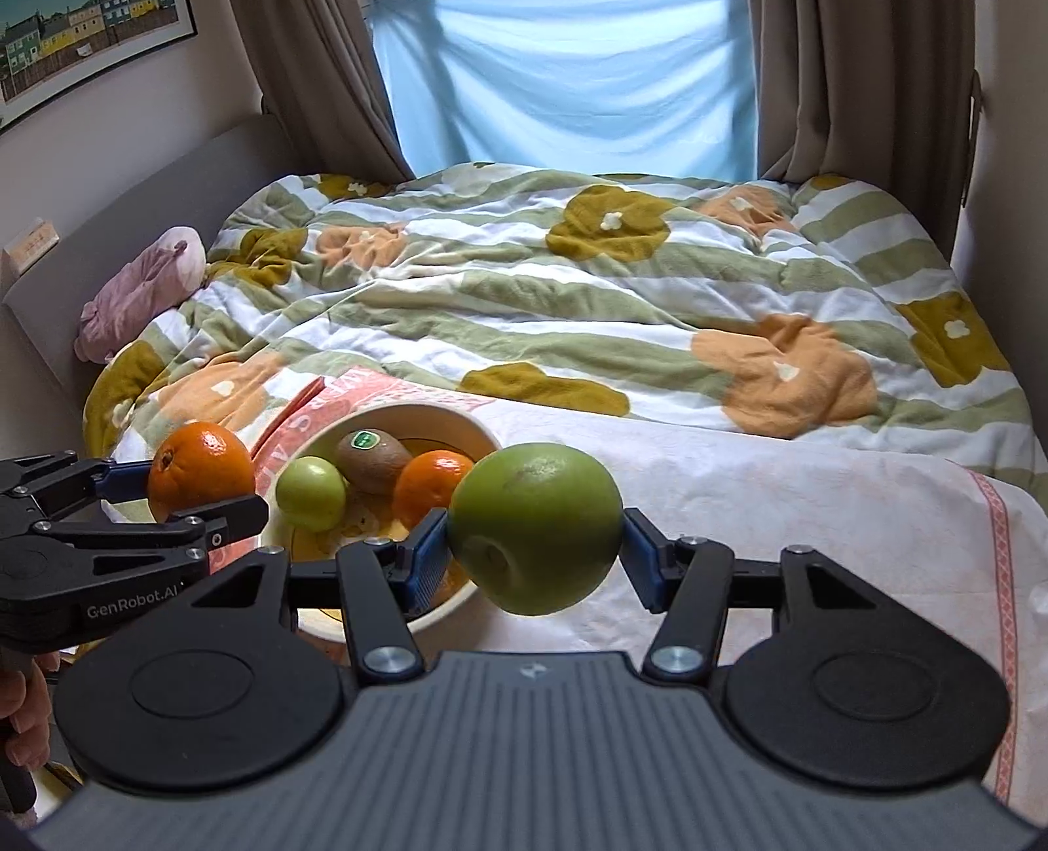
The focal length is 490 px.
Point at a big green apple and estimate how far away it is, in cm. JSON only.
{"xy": [536, 527], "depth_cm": 11.6}
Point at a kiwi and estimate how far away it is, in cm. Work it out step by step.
Pixel: (380, 461)
Endpoints: (354, 488), (385, 432)
Apparent span = √((385 − 354)² + (488 − 432)²) = 64 px
True span ≈ 4.8 cm
Depth = focal length × true span / apparent span = 490 × 4.8 / 64 = 36.8 cm
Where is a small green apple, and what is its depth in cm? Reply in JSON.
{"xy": [311, 491], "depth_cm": 31.8}
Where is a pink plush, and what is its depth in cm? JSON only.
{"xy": [144, 288], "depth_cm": 84.2}
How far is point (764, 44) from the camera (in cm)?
81.3
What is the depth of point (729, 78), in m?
1.066
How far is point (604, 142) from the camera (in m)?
1.320
